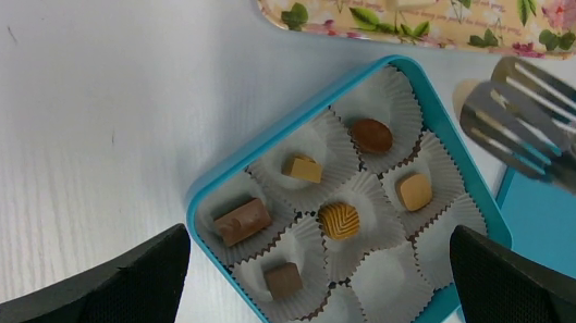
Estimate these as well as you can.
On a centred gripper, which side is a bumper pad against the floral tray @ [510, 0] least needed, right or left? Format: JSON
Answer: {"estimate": "left"}
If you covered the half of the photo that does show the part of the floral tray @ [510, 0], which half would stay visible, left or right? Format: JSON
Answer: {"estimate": "left"}
